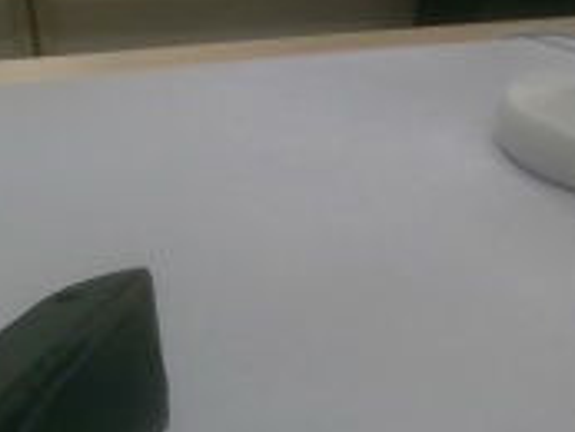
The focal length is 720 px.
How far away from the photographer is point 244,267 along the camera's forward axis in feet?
0.88

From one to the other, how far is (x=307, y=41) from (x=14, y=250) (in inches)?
13.63

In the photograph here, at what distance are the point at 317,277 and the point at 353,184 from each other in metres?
0.08

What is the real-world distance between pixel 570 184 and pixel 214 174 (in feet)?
0.54

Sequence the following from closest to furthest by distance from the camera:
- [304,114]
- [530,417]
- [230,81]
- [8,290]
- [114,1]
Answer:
[530,417] < [8,290] < [304,114] < [230,81] < [114,1]

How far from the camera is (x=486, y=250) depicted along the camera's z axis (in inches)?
11.14

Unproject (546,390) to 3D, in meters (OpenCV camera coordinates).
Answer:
(0.080, 0.054, 0.212)

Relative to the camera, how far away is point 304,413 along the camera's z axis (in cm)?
20.4

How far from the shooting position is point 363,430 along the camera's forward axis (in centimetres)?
19.8

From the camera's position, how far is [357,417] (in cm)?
20.2

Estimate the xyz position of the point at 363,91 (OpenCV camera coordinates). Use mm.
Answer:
(47, -74, 435)

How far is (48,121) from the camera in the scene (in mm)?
373

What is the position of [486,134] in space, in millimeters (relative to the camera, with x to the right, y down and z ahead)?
(110, -45, 388)

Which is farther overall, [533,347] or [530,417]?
[533,347]

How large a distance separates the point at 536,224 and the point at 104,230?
0.18 meters

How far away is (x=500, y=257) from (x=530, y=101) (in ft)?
0.37

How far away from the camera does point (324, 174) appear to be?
0.34 m

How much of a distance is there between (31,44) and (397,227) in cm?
135.0

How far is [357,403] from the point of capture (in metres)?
0.21

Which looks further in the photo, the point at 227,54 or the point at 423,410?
the point at 227,54

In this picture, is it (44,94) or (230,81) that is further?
(230,81)

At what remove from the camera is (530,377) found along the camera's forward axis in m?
0.22

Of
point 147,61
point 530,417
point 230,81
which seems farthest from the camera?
point 147,61
